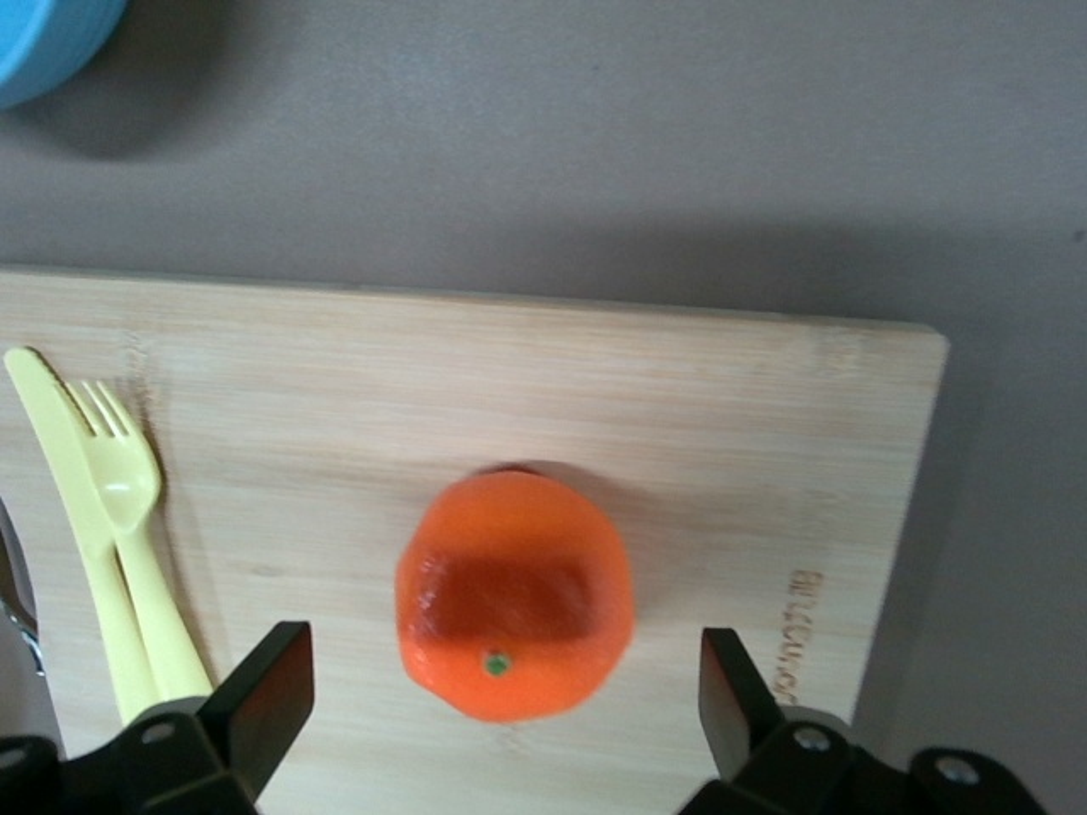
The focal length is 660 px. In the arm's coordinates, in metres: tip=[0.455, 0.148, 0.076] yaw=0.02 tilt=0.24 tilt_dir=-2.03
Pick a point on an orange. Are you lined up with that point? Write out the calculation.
Orange: at (515, 601)
Spot straight below the gripper: (519, 618)
Error right in the image ≈ -0.001 m
Error up in the image ≈ 0.004 m
Image right, in the arm's axes = (cos(yaw), sin(yaw)) = (cos(0.02), sin(0.02)) = (1.000, 0.020)
Image up, in the arm's axes = (-sin(yaw), cos(yaw)) = (-0.020, 1.000)
Move = error right × image right + error up × image up = -0.001 × (1.000, 0.020) + 0.004 × (-0.020, 1.000) = (-0.001, 0.004) m
Target = tip + move = (0.455, 0.148) + (-0.001, 0.004) = (0.454, 0.152) m
Distance to move = √((-0.001)² + 0.004²) = 0.004 m
Lined up (within 0.02 m)? 0.004 < 0.02, so yes
